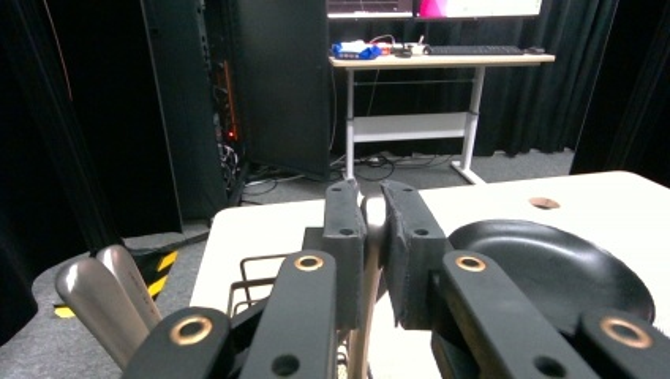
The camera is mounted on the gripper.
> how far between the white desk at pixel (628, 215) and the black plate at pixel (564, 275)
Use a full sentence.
The black plate at pixel (564, 275) lies at a distance from the white desk at pixel (628, 215) of about 239 mm.
